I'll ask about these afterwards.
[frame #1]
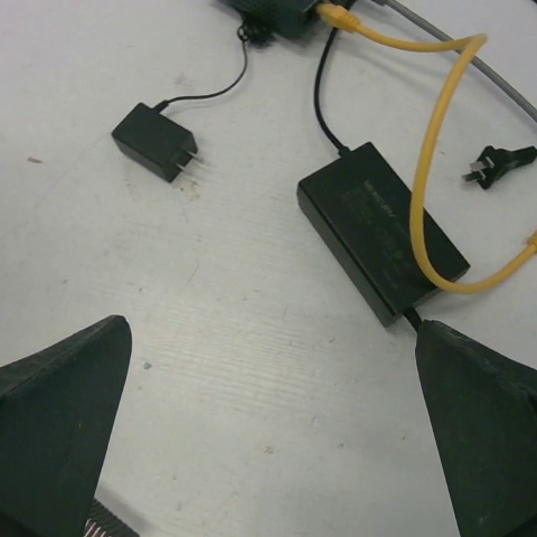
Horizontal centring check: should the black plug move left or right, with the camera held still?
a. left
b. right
b
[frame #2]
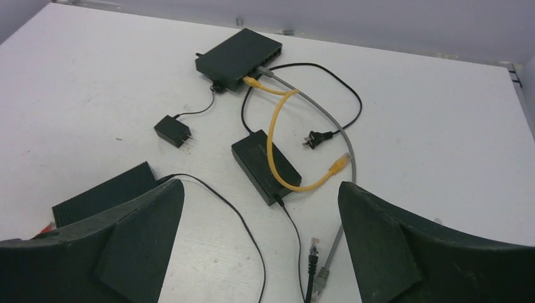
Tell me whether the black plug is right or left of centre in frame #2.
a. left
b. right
a
